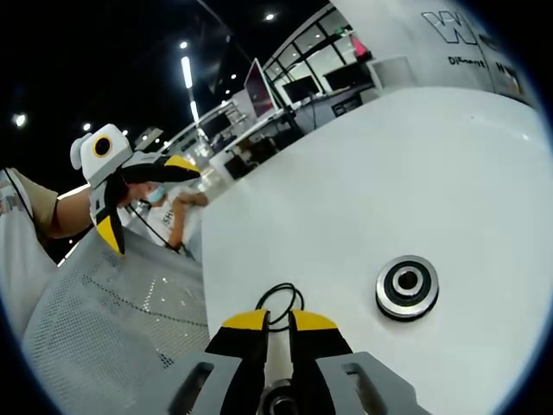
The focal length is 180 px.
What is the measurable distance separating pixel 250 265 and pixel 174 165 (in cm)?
14.2

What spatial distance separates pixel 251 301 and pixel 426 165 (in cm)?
26.3

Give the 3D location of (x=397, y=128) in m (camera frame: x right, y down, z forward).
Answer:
(0.250, -0.193, 0.292)

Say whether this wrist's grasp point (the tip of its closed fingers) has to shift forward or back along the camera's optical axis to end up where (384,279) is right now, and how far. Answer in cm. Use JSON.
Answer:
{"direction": "back", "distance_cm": 2.9}

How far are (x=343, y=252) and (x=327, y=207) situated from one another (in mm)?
75

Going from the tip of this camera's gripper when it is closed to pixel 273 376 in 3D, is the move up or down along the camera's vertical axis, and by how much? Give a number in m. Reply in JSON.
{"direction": "down", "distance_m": 0.050}

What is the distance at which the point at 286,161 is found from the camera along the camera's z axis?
452mm

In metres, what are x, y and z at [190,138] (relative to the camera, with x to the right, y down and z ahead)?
(-2.257, -2.092, 4.002)

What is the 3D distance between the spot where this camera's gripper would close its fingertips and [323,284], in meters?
0.037

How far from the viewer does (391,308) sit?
0.266ft

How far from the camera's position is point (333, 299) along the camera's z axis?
126 mm

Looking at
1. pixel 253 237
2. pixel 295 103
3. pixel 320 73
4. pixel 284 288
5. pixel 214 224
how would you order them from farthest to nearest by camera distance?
pixel 320 73 → pixel 295 103 → pixel 214 224 → pixel 253 237 → pixel 284 288

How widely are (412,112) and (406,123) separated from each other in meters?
0.102

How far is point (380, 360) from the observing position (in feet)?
0.239

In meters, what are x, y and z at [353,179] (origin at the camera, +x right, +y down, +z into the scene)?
(0.104, -0.056, 0.233)

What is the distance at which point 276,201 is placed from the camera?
29.8 centimetres

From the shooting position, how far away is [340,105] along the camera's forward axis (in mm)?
1603

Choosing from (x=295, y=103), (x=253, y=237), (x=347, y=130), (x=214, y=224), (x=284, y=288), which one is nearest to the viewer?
(x=284, y=288)

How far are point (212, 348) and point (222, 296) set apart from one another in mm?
131

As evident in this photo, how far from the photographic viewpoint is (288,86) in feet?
6.428

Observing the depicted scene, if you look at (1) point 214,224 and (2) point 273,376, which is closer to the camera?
(2) point 273,376

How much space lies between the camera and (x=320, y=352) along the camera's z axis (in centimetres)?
6.1

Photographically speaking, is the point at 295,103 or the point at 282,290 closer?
the point at 282,290

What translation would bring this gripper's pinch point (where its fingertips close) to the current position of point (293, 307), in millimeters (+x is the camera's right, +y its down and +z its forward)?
(8, 10, 12)

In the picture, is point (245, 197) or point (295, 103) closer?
point (245, 197)

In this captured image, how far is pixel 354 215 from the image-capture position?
0.593ft

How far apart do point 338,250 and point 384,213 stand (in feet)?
0.197
